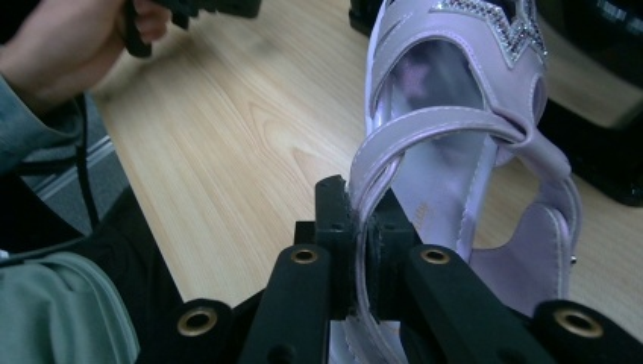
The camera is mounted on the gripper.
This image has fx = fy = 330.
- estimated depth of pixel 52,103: 0.301 m.
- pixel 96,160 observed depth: 1.226 m.
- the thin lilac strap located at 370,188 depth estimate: 0.090 m.
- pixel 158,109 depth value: 0.321 m.
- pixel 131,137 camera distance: 0.312 m.
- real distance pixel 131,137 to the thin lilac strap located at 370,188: 0.298 m.
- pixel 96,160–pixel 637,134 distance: 1.458 m.
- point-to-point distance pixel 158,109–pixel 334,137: 0.184 m.
